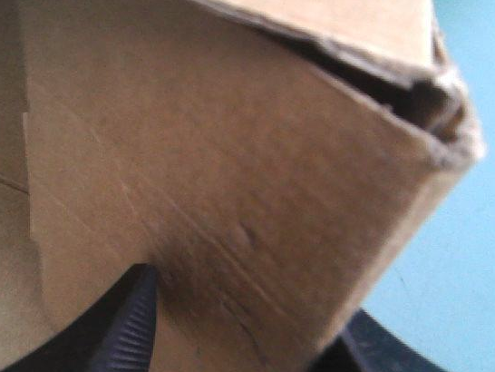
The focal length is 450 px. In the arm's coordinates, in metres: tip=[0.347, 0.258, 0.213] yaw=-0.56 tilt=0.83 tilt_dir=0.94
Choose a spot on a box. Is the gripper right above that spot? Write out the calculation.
Box: at (231, 164)
Going straight down, the gripper lands at: (226, 297)
Gap right in the image ≈ -0.003 m
Gap up in the image ≈ 0.017 m
Image right, in the arm's axes = (cos(yaw), sin(yaw)) = (cos(-0.56), sin(-0.56)) = (0.847, -0.531)
Image up, in the arm's axes = (-sin(yaw), cos(yaw)) = (0.531, 0.847)
Move = gap right × image right + gap up × image up = -0.003 × (0.847, -0.531) + 0.017 × (0.531, 0.847) = (0.006, 0.016) m
Goal = tip + move = (0.347, 0.258) + (0.006, 0.016) = (0.353, 0.274) m
Length of the move = √(0.006² + 0.016²) = 0.017 m
Lined up (within 0.02 m)? 0.017 < 0.02, so yes
